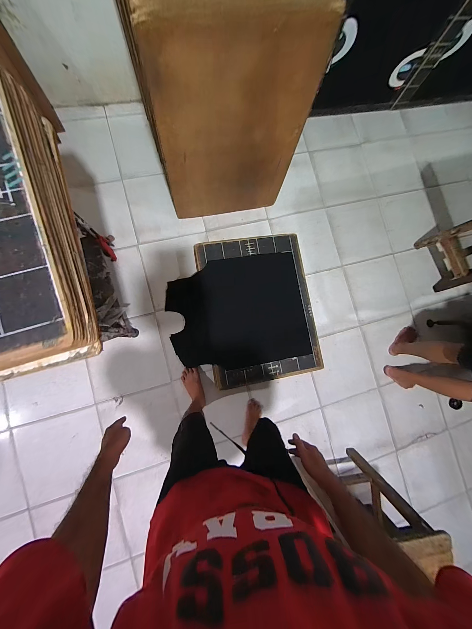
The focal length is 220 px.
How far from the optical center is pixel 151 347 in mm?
1248

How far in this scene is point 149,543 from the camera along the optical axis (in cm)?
46.6

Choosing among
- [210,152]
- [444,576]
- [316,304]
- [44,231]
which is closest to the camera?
[444,576]

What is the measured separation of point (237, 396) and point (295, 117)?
1.332m

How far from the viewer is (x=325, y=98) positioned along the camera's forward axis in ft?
5.121

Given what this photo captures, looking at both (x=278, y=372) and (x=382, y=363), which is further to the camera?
(x=382, y=363)

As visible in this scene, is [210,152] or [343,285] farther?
[343,285]

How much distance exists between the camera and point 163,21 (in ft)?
1.911

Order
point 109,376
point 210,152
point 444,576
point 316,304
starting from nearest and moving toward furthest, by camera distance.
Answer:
point 444,576
point 210,152
point 109,376
point 316,304

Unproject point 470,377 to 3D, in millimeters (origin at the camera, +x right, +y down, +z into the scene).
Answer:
(1520, 408, 1448)

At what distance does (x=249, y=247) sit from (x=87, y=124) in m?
1.216

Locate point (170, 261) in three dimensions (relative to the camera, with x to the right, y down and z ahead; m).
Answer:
(-0.381, -0.312, 1.299)

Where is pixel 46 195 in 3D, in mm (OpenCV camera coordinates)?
(-386, -242, 454)

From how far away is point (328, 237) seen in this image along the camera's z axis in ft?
4.789

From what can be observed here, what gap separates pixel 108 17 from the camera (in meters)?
1.016

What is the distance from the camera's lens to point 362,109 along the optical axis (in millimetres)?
1570

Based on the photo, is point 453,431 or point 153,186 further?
point 453,431

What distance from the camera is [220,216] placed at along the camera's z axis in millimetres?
1341

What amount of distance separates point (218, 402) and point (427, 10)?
2400mm

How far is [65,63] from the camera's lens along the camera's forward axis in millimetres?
1131

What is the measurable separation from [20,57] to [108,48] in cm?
39.7

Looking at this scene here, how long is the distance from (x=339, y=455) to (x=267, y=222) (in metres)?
1.486

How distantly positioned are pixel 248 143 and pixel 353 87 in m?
1.205
